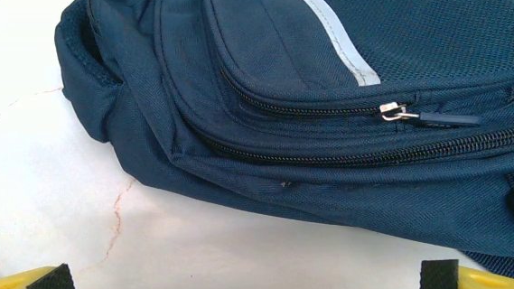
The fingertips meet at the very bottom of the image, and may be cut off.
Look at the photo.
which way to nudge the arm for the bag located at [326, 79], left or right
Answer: right
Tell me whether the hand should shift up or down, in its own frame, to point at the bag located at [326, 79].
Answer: up
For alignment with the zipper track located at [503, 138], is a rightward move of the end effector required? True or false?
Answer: True.
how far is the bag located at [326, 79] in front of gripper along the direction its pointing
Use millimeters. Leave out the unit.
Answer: 78
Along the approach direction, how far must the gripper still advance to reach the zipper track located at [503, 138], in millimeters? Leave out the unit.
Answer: 59
